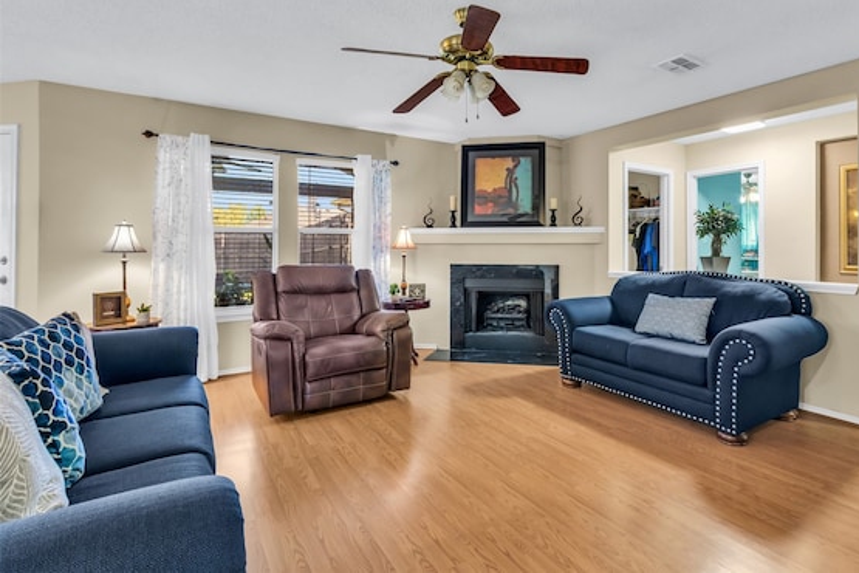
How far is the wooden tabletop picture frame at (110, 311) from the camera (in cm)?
359.2
